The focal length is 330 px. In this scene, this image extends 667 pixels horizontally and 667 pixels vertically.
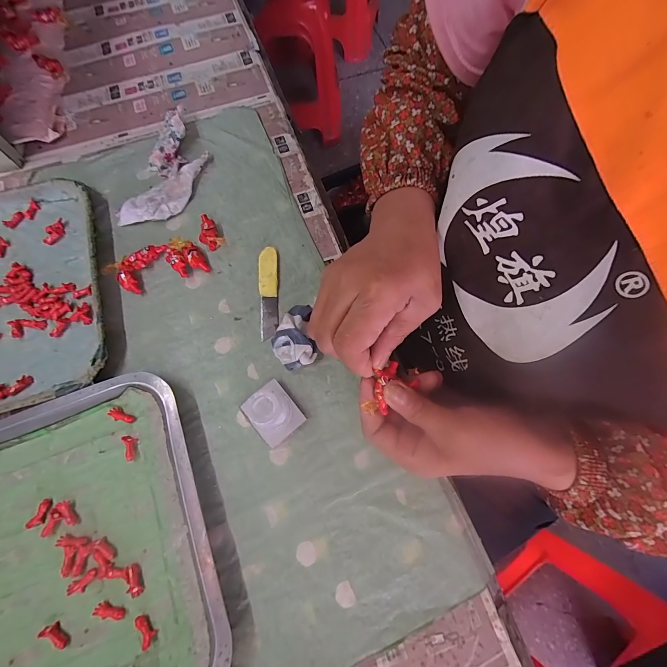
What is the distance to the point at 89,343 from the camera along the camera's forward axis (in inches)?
12.89

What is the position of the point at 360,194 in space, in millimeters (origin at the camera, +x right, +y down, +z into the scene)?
(99, -511, 1202)

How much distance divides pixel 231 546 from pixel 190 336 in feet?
0.649

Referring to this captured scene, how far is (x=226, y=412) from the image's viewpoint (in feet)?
1.023

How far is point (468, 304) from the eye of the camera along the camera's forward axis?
271 mm

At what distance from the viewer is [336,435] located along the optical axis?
0.304 m

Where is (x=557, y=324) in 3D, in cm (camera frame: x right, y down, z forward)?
(14.8, -0.6, 21.6)

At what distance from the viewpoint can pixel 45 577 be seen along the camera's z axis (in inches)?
10.49

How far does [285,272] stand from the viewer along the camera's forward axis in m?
0.362

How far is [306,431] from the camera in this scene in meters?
0.306

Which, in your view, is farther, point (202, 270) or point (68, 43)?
point (68, 43)

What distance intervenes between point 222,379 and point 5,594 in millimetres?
232

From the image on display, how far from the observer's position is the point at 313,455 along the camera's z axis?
29.9cm

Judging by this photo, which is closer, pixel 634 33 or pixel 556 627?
pixel 634 33

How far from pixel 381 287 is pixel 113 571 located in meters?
0.310

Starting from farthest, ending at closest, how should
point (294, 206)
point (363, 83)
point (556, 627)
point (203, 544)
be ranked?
point (363, 83) > point (556, 627) > point (294, 206) > point (203, 544)

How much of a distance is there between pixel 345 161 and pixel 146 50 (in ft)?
3.204

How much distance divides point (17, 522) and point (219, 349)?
0.219 m

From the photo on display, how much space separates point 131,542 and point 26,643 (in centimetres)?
9.6

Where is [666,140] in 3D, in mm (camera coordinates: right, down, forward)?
(152, -88, 149)

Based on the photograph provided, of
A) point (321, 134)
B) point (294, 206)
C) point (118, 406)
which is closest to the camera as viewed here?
point (118, 406)

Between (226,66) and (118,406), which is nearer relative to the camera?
(118,406)

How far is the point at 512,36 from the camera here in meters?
0.201
